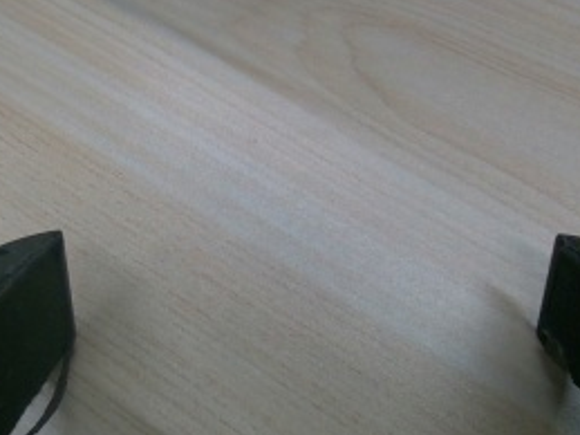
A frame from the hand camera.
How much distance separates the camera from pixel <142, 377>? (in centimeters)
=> That's 9.2 cm.
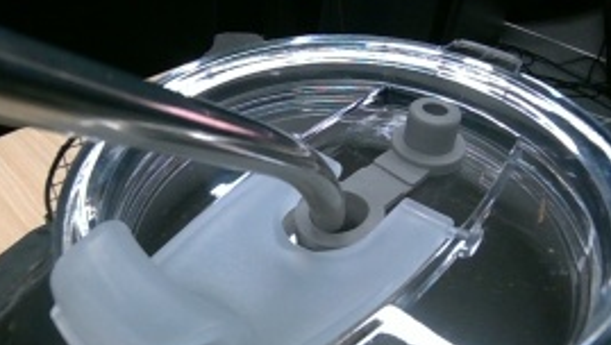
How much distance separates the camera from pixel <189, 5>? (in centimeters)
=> That's 145.4 cm.
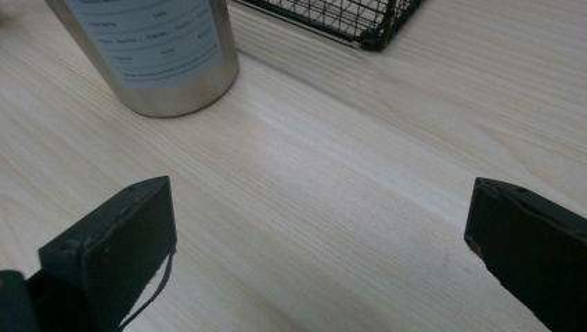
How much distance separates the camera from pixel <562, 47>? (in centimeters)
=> That's 21.7 cm.
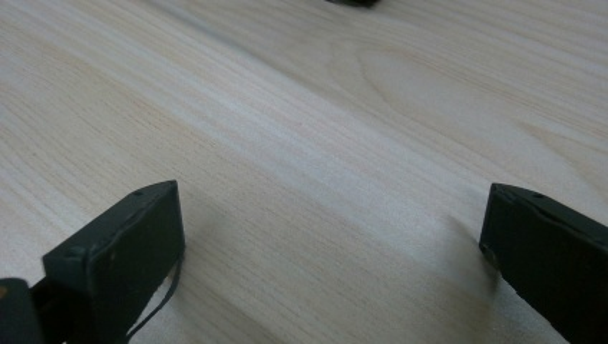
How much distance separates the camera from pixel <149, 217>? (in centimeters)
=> That's 6.6 cm.
